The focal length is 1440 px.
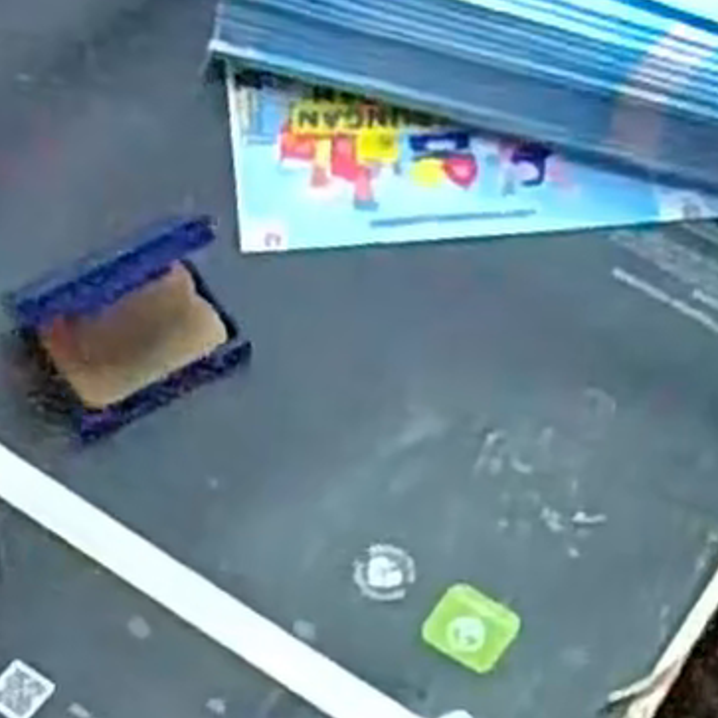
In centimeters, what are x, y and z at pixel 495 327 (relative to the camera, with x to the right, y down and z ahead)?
(4.8, -1.1, 51.0)

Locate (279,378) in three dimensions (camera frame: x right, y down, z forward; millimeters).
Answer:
(-27, 7, 493)

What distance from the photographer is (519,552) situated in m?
0.460

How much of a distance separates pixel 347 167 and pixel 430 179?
32mm

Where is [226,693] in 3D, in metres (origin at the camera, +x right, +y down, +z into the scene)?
(-0.040, 0.100, 0.425)

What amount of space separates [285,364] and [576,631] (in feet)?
0.444

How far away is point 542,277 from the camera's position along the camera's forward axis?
20.62 inches

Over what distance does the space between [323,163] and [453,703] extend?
8.66 inches

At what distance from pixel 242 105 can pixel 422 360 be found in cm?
13.9

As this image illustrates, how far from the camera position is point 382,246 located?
1.744 feet

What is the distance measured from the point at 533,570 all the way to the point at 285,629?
82mm

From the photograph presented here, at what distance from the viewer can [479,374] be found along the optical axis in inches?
19.58

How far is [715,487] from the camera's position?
47.2 cm

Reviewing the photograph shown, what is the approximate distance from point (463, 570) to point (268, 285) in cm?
12.8

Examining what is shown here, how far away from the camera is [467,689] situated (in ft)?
1.418

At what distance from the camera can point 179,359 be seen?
489mm

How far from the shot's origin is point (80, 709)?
42.4 cm

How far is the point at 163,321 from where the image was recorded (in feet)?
1.598
